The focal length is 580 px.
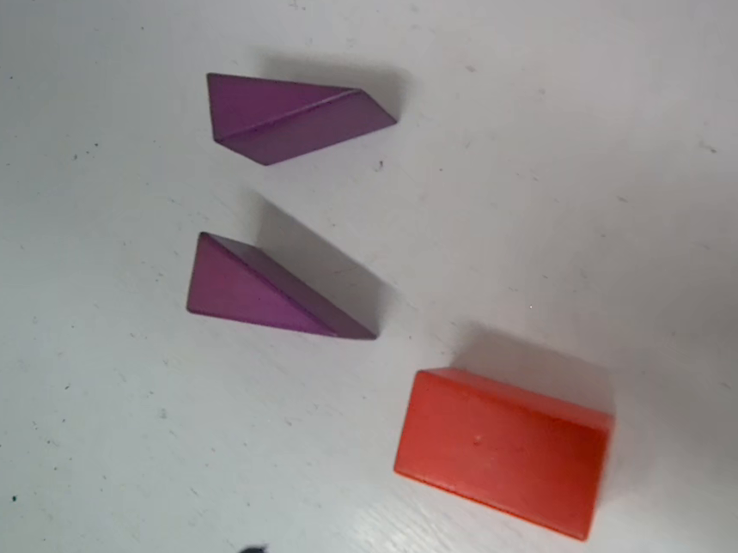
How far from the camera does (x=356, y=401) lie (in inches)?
8.50

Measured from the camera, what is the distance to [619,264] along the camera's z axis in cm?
17.8

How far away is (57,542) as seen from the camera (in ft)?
0.88

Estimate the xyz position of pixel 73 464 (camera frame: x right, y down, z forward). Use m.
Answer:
(-0.113, 0.069, 0.269)

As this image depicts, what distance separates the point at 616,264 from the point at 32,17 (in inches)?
11.54

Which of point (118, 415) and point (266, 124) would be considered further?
point (118, 415)

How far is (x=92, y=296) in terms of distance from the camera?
0.904 ft

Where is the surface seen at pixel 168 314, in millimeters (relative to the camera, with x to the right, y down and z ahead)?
(-76, 14, 257)

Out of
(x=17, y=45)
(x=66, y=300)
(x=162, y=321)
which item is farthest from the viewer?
(x=17, y=45)

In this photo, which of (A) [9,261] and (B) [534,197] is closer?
(B) [534,197]

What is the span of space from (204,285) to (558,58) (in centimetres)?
14.3

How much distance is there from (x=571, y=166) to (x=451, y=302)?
61 mm

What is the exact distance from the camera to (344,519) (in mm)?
213

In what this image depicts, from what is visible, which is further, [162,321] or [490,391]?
[162,321]

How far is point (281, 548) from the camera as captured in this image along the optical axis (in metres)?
0.22

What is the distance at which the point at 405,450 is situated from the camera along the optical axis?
170 mm

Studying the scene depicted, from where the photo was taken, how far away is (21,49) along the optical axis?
1.030ft

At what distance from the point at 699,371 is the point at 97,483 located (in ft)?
0.76

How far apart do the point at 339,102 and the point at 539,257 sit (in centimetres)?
8.4

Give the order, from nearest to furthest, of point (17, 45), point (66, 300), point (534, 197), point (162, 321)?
point (534, 197), point (162, 321), point (66, 300), point (17, 45)

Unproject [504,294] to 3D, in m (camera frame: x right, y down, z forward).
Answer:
(0.048, 0.006, 0.195)

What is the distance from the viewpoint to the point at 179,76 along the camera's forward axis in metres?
0.27

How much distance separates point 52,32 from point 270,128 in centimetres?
15.4
